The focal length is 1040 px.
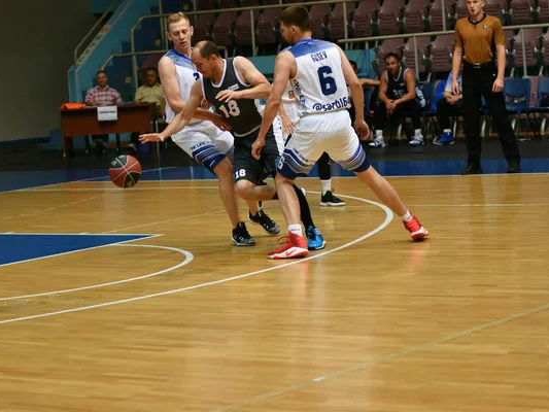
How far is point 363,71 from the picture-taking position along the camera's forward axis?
1851 centimetres

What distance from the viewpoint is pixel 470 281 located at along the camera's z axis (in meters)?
6.01

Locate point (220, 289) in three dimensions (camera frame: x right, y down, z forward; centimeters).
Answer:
(-32, 51, 625)

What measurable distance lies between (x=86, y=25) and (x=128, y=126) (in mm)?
7084

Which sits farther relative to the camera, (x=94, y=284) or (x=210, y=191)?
(x=210, y=191)

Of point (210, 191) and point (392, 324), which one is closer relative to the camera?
point (392, 324)

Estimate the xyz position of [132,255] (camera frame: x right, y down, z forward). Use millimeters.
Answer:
(-1063, 373, 7758)

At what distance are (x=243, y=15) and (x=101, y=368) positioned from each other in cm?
1651

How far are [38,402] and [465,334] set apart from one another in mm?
1935

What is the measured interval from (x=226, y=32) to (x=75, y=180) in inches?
267

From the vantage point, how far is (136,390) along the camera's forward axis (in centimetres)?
412

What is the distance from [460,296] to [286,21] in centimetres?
237

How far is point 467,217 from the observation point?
860 centimetres

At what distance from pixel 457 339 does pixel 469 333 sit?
0.12 m

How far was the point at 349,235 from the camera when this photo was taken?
26.6ft

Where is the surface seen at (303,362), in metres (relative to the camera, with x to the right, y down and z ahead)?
(0.12, 0.67, 4.45)

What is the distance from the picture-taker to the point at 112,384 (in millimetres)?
4236

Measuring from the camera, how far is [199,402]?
12.9 feet

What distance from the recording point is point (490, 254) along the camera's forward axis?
6857 mm

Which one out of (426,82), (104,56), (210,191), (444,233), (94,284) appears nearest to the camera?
(94,284)

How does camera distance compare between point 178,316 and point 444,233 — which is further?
point 444,233

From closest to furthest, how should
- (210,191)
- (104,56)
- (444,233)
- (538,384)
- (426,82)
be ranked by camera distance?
1. (538,384)
2. (444,233)
3. (210,191)
4. (426,82)
5. (104,56)

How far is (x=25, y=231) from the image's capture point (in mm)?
9594
